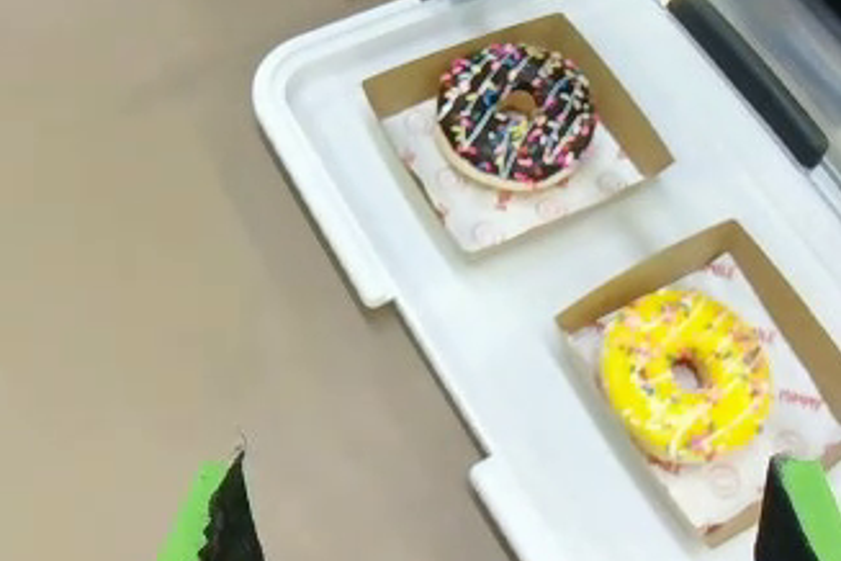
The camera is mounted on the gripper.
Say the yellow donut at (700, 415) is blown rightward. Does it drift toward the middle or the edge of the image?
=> the edge
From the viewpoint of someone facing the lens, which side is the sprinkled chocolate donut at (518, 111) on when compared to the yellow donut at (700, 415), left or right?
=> right
